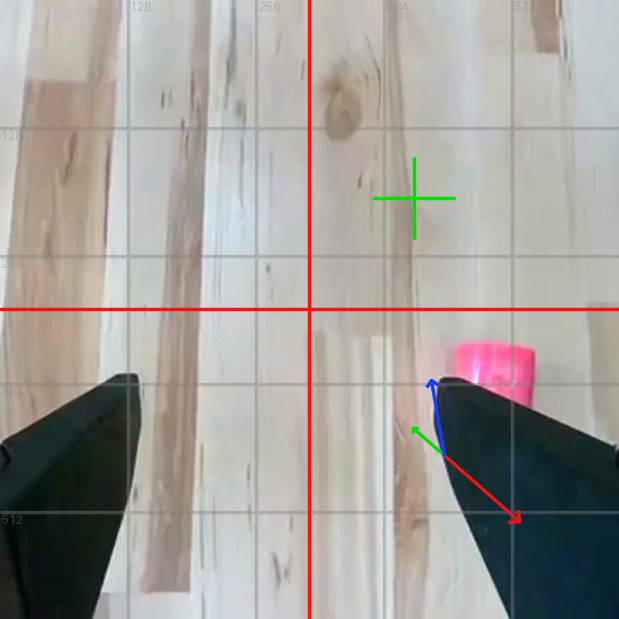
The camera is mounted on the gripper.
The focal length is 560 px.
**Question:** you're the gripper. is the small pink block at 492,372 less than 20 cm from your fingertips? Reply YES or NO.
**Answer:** YES

